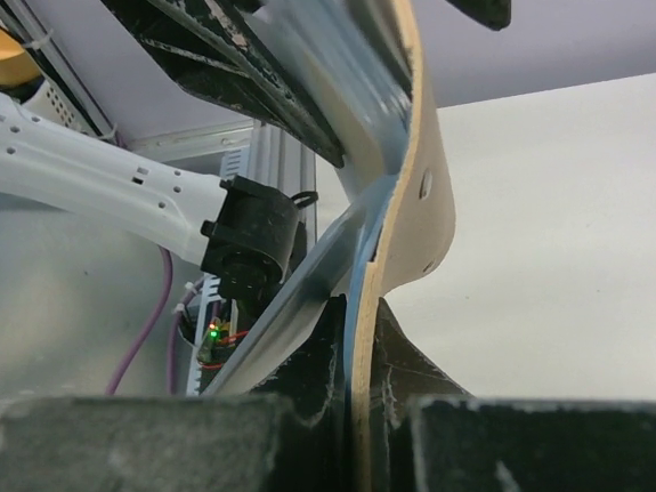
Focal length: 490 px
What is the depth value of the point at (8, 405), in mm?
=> 520 mm.
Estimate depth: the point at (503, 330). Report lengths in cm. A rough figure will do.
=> 45 cm.
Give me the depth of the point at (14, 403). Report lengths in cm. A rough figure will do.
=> 52 cm.
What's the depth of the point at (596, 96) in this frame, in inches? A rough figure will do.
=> 24 in.
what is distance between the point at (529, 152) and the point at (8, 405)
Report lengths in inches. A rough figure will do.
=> 25 in.
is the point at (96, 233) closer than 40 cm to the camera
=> No.
